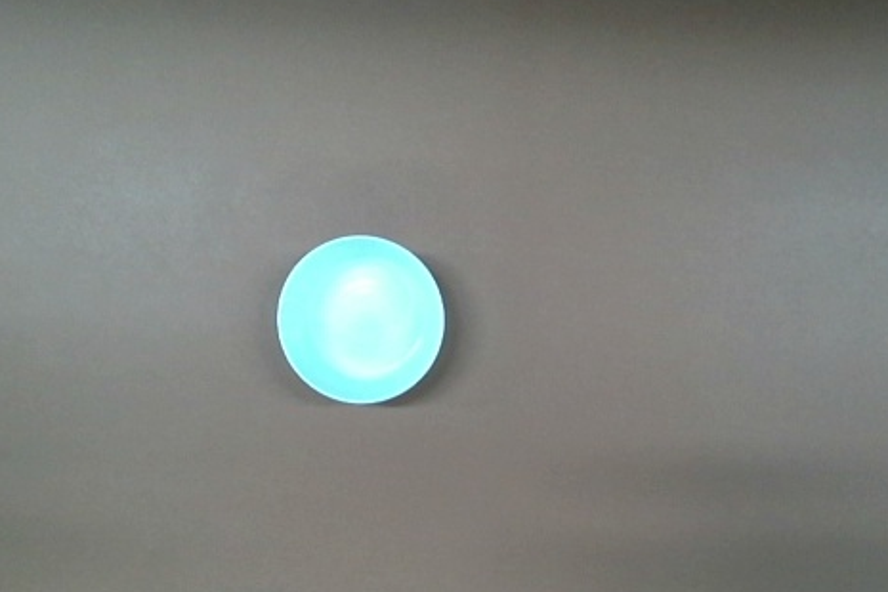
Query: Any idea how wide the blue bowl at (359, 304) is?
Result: Roughly 122 mm.
